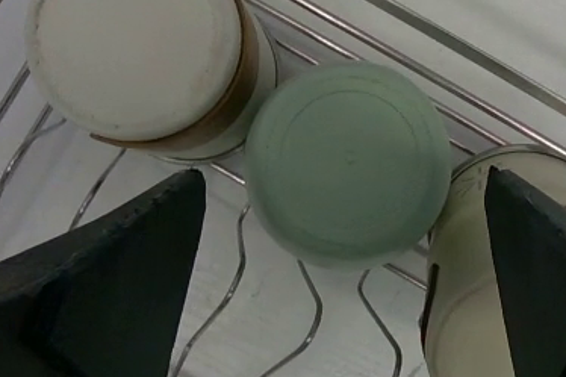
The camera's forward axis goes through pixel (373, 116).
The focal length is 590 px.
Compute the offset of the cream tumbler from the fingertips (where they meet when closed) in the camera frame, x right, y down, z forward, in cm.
(3.6, 4.1, 1.9)
